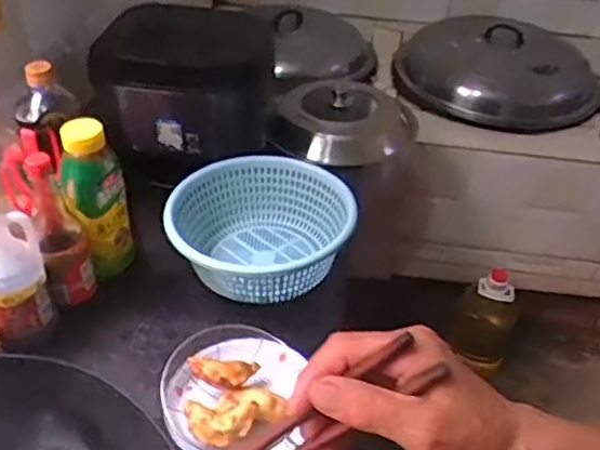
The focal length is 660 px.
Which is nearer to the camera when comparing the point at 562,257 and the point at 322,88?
the point at 322,88

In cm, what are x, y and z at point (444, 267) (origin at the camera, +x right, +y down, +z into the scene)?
(37.7, 11.1, 171.2)

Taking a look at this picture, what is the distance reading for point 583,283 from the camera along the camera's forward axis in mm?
1686

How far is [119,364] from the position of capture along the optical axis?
0.884 metres

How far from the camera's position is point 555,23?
77.11 inches

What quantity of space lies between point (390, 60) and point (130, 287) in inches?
40.19

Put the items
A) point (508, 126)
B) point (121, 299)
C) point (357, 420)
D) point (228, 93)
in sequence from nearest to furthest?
1. point (357, 420)
2. point (121, 299)
3. point (228, 93)
4. point (508, 126)

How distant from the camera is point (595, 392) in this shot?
5.775 feet

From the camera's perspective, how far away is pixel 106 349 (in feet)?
2.952

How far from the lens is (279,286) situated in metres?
0.932

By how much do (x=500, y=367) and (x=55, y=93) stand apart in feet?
4.004

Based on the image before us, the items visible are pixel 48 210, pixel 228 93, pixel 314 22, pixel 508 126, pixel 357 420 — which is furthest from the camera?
pixel 314 22

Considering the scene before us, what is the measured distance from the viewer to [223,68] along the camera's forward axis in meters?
1.171

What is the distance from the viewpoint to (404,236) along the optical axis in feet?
5.457

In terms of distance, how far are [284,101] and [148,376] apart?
626 millimetres

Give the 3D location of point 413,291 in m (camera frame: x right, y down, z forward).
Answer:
(0.305, 0.178, 1.768)

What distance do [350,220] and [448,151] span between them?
632 millimetres

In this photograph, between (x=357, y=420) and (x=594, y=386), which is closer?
(x=357, y=420)

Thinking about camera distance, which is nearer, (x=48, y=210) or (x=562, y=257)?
(x=48, y=210)

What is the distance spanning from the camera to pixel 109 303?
3.173 ft

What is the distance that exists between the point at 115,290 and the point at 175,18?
47.1 centimetres

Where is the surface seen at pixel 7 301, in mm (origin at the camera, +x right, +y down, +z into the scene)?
(-356, 93, 834)

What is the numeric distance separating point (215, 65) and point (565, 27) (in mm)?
1285
